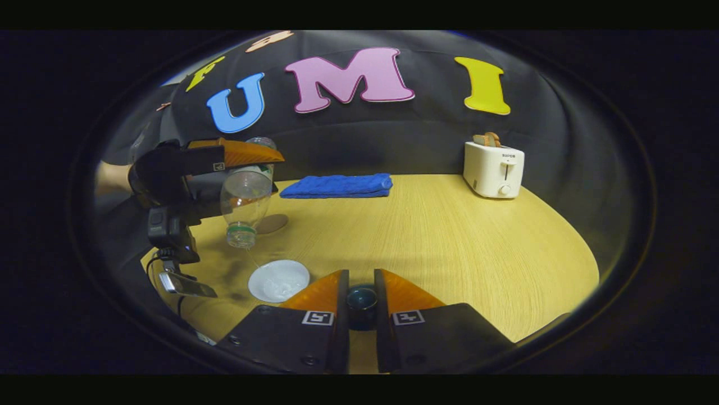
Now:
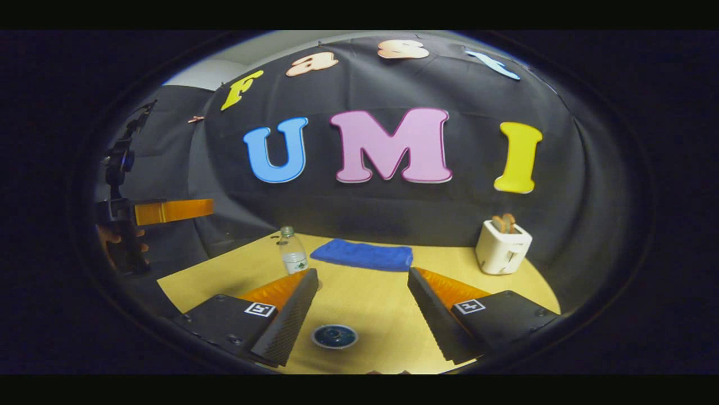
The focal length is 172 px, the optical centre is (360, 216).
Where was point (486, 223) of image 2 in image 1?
[468, 142]
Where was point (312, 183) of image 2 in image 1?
[273, 123]
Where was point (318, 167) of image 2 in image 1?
[277, 108]
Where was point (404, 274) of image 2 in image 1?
[381, 200]
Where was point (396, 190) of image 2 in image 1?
[360, 114]
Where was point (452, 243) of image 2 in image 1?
[436, 171]
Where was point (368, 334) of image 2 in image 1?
[338, 267]
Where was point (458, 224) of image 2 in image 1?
[437, 148]
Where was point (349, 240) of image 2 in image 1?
[321, 175]
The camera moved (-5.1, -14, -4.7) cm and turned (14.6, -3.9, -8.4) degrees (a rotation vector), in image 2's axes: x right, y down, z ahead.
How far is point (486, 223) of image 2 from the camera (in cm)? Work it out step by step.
Same point in image 1: (468, 142)
Lens distortion: too large to triangulate
Depth ≈ 49.0 cm
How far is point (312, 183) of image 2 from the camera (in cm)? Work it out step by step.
Same point in image 1: (273, 123)
Lens distortion: too large to triangulate
Depth ≈ 62.8 cm
